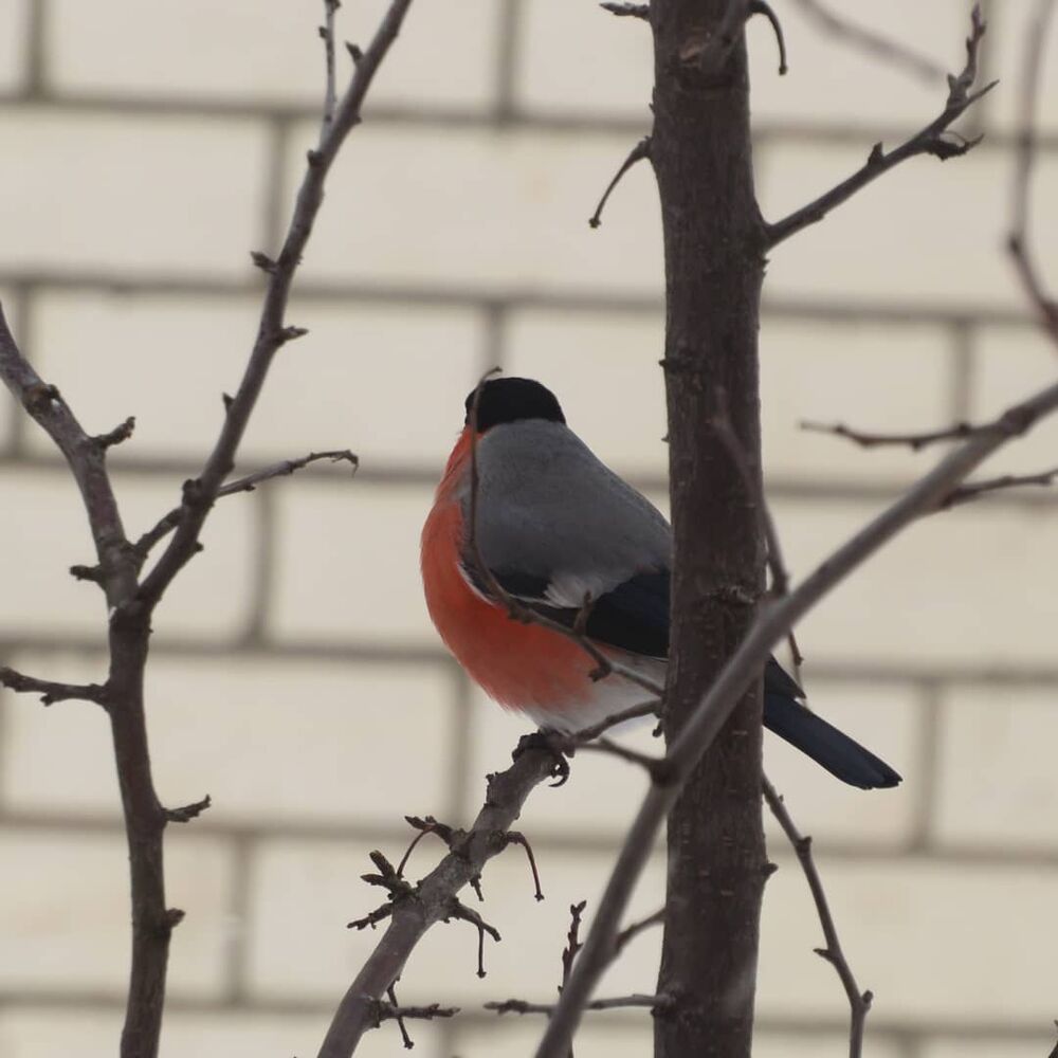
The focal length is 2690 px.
Question: Which is the more faraway one, pixel (697, 254) or pixel (190, 141)?
Answer: pixel (190, 141)

Question: Which is the more faraway one, the bird located at (569, 567) or pixel (838, 460)?
Answer: pixel (838, 460)

Question: Estimate how far from the lens pixel (1000, 69) is. Measure in inches.
Answer: 32.1 inches

